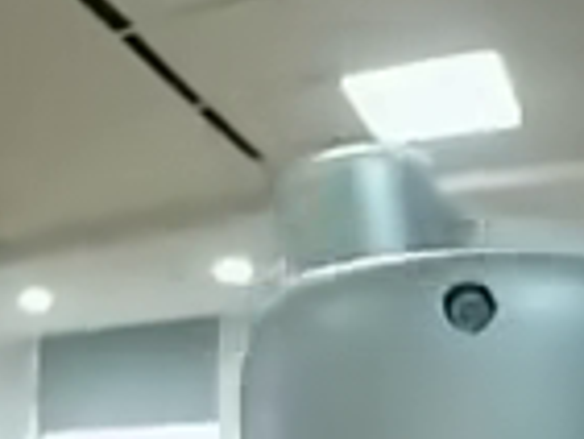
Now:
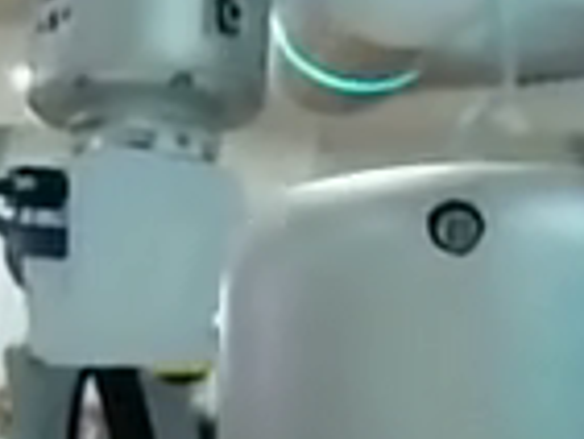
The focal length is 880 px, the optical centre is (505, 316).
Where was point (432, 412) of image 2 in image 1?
moved
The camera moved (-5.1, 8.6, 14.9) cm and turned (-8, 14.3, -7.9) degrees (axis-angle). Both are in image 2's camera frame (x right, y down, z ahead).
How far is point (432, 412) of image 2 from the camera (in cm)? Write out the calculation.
Match in image 1: it moved, so can't triangulate
Estimated depth: about 7.1 cm
